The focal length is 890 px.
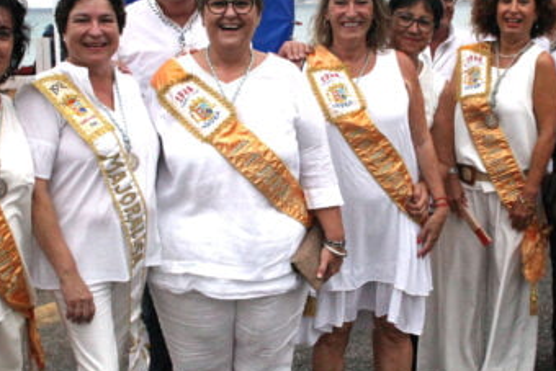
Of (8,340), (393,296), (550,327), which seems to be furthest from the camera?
(550,327)

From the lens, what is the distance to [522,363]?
3.88 m

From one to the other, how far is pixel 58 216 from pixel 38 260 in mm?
169

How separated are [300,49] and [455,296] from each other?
128 cm

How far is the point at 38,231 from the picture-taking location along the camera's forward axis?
2734mm

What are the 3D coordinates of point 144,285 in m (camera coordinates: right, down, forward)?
(-0.46, 0.34, 3.12)

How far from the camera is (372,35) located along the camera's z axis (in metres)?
3.29

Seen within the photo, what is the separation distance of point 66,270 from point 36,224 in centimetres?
16

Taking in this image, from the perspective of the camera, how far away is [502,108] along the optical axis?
11.8 feet

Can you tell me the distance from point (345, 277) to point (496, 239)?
0.86 m

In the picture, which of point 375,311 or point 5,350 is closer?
point 5,350

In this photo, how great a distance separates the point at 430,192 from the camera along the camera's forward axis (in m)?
3.37

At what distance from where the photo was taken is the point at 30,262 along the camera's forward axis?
2810 millimetres

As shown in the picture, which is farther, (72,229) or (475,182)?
(475,182)

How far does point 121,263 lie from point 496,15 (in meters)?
1.89

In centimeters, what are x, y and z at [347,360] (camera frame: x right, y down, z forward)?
(34, 85, 437)

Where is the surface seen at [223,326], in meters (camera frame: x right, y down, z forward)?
(-0.18, 0.46, 2.95)

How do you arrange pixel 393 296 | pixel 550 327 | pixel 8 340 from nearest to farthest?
pixel 8 340 < pixel 393 296 < pixel 550 327

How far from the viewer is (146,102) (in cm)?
313

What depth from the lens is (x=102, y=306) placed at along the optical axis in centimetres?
284

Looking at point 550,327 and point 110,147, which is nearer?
point 110,147

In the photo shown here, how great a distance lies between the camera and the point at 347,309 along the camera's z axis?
3.28 metres

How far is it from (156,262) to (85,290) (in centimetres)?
26
